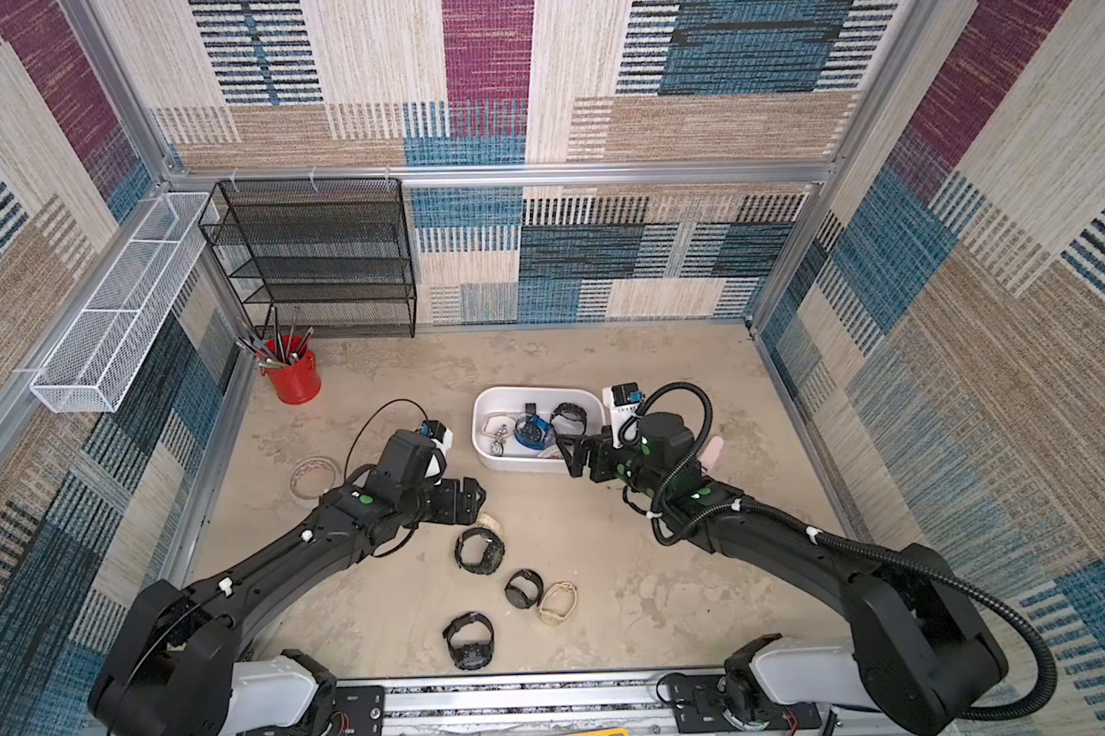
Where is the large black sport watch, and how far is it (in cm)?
(493, 557), 85.6 cm
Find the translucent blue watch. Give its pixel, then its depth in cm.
(536, 432), 103.7 cm
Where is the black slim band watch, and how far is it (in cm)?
(524, 588), 86.4 cm
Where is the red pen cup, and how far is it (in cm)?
(294, 373), 106.1 cm
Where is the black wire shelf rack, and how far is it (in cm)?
(353, 270), 115.1 cm
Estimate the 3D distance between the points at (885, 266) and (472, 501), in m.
0.768
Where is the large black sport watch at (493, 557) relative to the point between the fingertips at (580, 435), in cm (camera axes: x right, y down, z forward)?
-14.6, 19.5, -2.5
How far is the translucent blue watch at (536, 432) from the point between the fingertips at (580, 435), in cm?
16.7
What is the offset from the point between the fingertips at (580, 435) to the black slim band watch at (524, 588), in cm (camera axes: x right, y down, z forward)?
-9.4, 24.8, -1.7
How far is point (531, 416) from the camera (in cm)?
103.0
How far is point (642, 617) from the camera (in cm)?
83.5
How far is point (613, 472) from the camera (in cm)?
78.2
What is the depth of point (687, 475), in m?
0.681
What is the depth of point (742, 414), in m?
1.077
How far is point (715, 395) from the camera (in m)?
1.118
